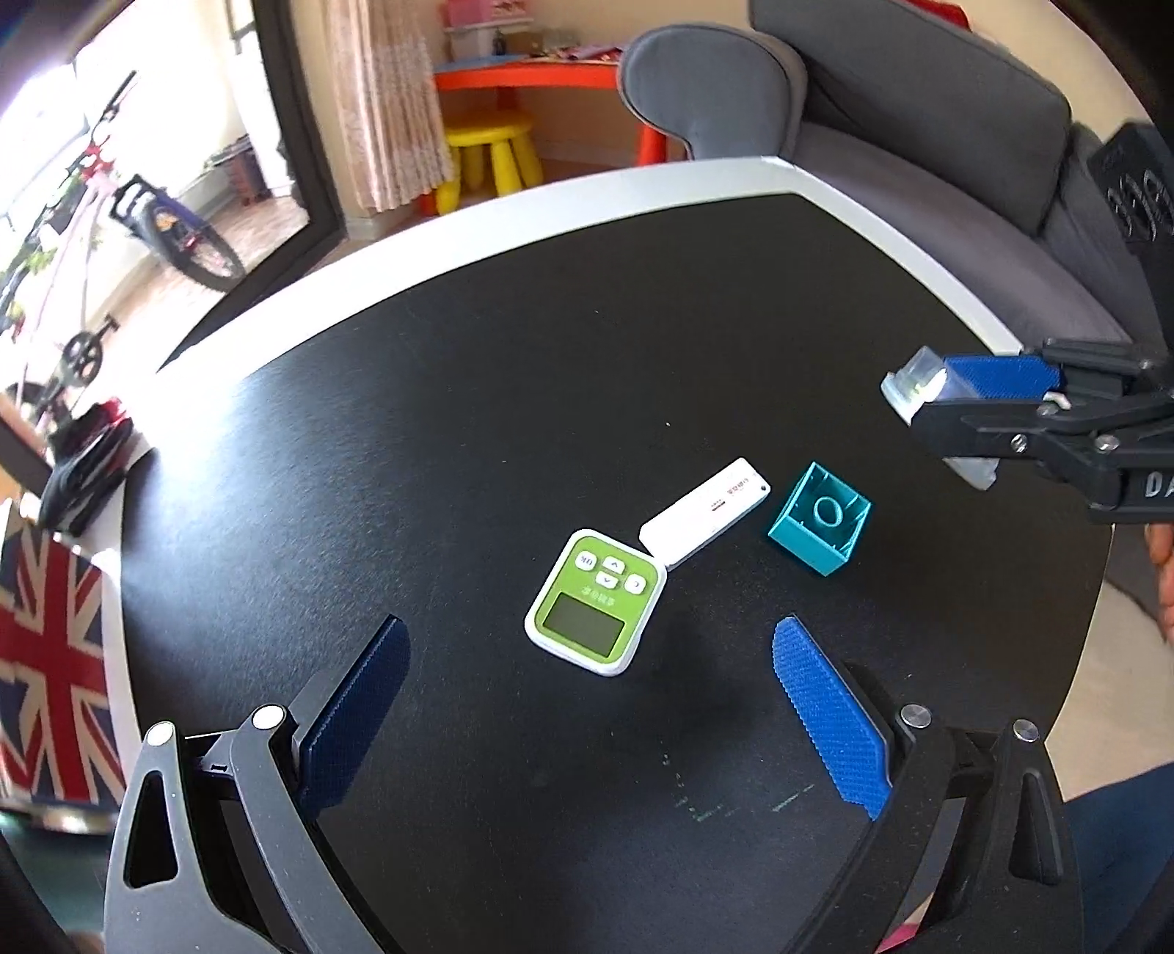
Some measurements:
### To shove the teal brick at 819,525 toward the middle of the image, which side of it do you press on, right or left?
Right.

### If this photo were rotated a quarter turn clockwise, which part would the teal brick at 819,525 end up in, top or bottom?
Bottom.

